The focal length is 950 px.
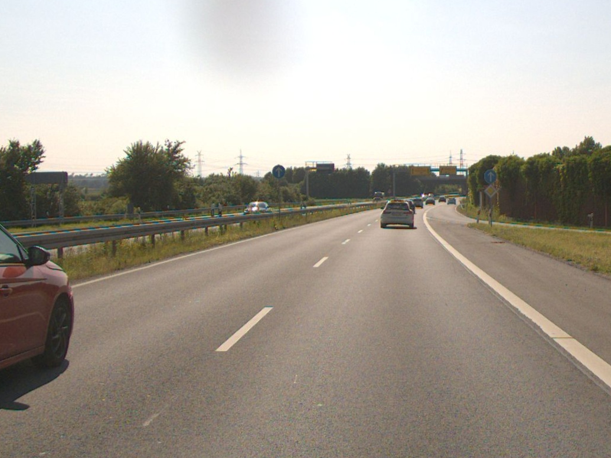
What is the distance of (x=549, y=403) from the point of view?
7.17 meters

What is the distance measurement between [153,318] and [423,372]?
15.7 feet

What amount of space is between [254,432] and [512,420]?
1.81 meters

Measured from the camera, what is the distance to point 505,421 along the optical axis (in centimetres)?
657

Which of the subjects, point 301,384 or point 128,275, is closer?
point 301,384

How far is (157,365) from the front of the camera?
8994 millimetres

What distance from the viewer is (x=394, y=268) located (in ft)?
68.9

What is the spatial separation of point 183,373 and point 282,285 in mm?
8281

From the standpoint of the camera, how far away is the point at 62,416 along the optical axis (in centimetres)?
698

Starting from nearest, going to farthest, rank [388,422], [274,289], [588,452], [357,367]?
[588,452]
[388,422]
[357,367]
[274,289]

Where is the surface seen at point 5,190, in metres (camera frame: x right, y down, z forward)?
(-23.02, -2.83, 76.35)

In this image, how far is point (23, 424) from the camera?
22.0 feet

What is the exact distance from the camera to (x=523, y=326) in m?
11.4

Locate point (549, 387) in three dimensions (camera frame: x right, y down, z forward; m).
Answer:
(2.01, 1.25, 7.75)

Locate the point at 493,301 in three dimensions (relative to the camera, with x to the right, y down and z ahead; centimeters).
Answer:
(285, 106, 1432)

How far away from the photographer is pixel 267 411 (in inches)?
277

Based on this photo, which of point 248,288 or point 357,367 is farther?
point 248,288

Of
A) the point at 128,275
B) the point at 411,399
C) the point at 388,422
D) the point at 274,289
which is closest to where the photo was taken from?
the point at 388,422

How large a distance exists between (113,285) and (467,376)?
981 cm

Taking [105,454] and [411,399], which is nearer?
[105,454]

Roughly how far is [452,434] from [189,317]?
664cm

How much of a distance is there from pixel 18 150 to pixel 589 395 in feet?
244

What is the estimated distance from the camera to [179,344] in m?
10.2
